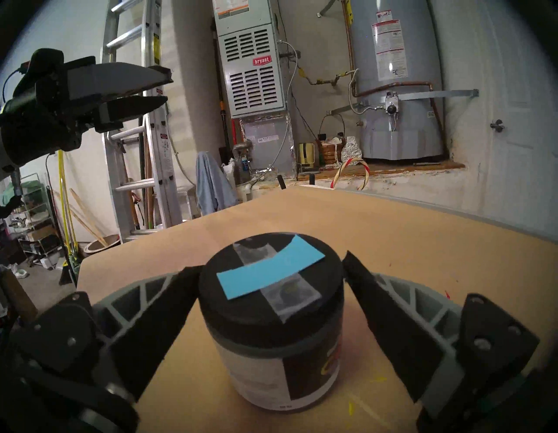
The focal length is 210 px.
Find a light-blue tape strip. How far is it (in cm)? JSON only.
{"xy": [243, 280], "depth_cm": 9.9}
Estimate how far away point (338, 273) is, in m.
0.097
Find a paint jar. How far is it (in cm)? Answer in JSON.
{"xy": [279, 351], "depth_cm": 7.9}
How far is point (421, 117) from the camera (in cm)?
124.0
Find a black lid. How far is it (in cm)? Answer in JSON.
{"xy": [245, 319], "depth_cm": 7.8}
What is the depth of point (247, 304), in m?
0.085
